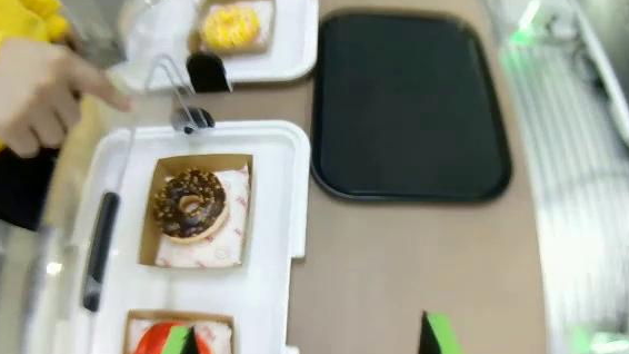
Should a claim that the donut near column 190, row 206 takes up less space than the black tray near column 407, row 123 be corrected?
no
Would a person facing the camera need to reach to their left to get the donut?
no
Suppose a drawer is sized exactly for the black tray near column 407, row 123. Could the donut go in it?
yes
Which way, left or right, is the correct direction to pan the camera to centre the donut?
left
